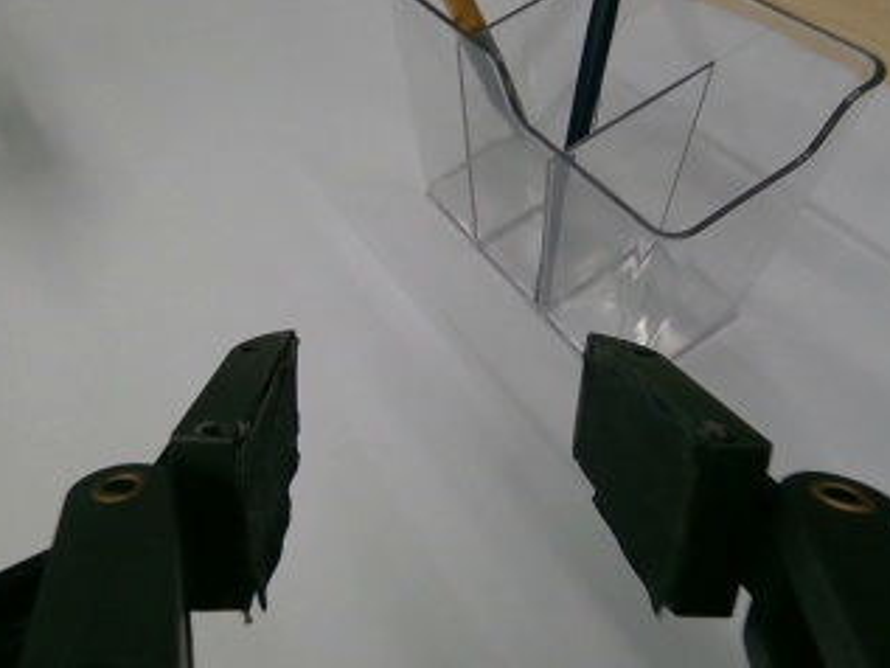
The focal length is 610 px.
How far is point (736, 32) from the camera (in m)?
0.163
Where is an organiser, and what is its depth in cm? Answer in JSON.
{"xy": [630, 225], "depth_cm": 14.7}
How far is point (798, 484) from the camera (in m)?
0.067
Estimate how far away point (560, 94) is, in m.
0.216
